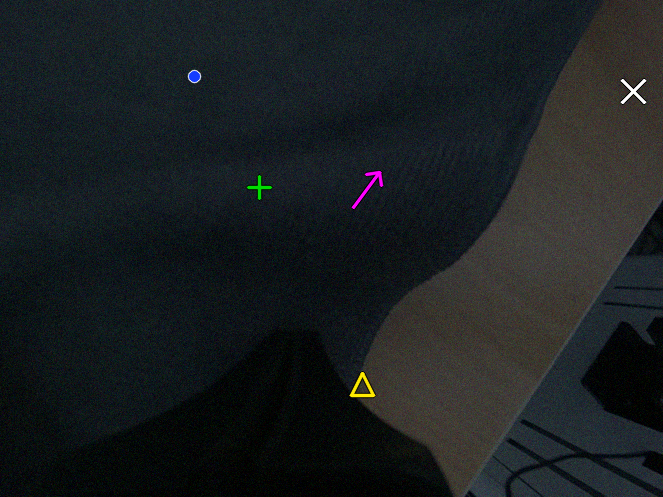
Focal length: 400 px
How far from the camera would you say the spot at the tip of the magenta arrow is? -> Around 12.2 cm
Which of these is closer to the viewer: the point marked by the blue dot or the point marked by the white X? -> The point marked by the blue dot
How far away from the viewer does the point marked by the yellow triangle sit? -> Around 13.4 cm
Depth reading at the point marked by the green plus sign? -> Around 11.6 cm
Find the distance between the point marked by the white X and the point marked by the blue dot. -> Around 17.9 cm
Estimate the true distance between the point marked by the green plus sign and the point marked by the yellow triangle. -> Around 7.2 cm
